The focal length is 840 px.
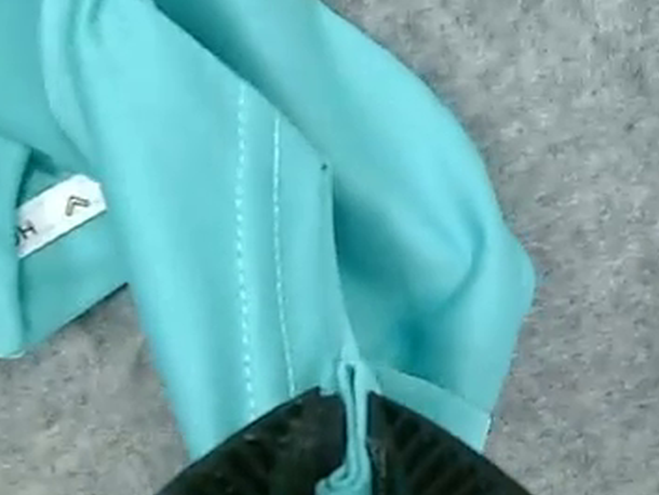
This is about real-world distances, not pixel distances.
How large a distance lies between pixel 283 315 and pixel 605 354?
0.124 metres

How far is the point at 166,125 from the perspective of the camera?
0.157 m

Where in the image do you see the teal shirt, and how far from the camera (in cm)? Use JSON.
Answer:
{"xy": [272, 187], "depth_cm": 16.0}

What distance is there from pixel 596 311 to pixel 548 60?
73mm

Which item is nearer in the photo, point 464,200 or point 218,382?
point 218,382

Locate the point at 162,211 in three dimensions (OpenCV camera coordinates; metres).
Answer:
(-0.030, -0.006, 0.156)

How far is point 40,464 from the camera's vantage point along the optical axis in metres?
0.223

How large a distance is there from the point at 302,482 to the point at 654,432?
174 mm

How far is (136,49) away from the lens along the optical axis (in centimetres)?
15.7

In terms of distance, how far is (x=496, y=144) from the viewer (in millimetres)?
216

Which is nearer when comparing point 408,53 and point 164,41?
point 164,41

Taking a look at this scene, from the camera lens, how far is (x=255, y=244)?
0.158 meters

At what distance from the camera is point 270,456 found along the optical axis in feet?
0.384

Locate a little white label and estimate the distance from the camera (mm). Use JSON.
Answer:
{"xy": [58, 213], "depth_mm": 189}

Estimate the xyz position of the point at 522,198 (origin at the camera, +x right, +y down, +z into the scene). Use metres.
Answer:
(0.051, -0.013, 0.222)

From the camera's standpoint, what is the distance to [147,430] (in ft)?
0.735

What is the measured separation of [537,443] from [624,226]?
0.070m

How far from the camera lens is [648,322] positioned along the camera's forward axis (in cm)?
24.1

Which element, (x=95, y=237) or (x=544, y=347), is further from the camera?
(x=544, y=347)
